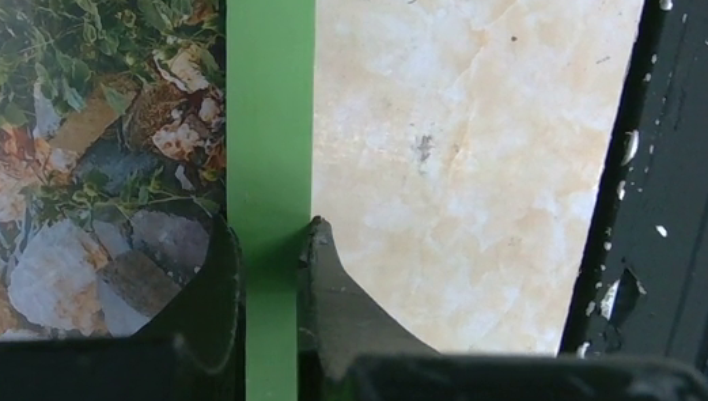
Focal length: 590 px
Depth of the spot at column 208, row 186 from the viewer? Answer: Roughly 155 millimetres from the viewpoint.
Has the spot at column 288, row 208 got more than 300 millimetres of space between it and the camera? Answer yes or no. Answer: no
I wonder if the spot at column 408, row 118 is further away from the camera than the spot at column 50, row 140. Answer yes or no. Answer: yes
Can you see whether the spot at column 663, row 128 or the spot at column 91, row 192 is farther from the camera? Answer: The spot at column 663, row 128 is farther.
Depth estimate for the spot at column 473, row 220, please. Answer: It's about 247 millimetres away.
